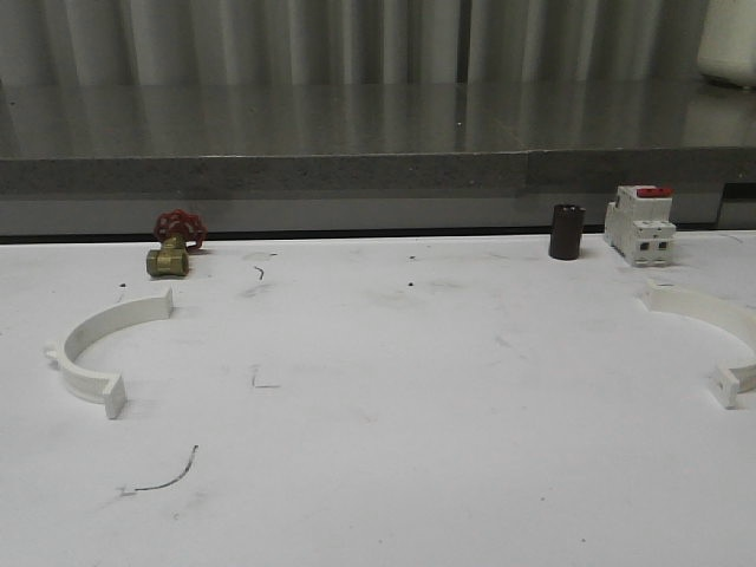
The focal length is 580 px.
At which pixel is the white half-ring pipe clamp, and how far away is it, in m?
(83, 380), 0.387 m
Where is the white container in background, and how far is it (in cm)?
(727, 52), 101.7 cm
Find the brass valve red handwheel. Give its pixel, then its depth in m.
(178, 230), 0.600 m
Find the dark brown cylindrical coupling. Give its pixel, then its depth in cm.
(566, 220), 57.6 cm
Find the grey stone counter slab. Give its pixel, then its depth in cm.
(57, 138), 128.4 cm
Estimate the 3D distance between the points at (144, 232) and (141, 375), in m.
0.294
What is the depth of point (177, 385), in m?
0.406
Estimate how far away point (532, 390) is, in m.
0.397
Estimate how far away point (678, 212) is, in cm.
66.3
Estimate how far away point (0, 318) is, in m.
0.501
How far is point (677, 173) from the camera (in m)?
0.625
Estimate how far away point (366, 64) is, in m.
1.257
